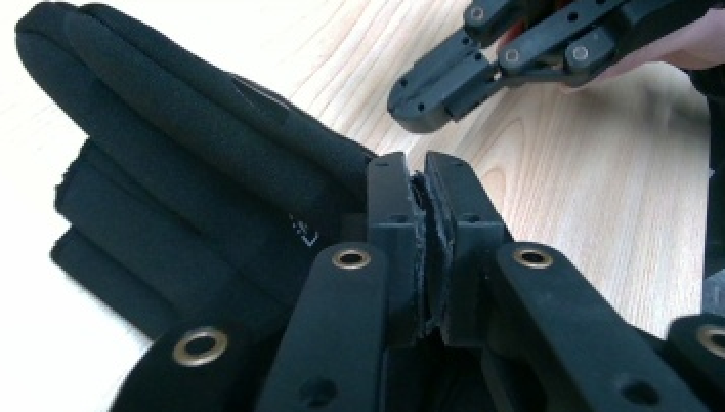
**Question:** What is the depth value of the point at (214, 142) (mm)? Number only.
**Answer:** 167

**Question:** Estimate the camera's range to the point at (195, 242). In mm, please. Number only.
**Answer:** 160

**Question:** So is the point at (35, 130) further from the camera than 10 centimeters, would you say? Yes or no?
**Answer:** yes

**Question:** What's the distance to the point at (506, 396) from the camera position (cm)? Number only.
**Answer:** 7.0

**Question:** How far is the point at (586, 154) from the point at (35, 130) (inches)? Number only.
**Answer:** 9.9

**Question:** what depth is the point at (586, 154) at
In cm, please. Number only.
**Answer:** 23.7

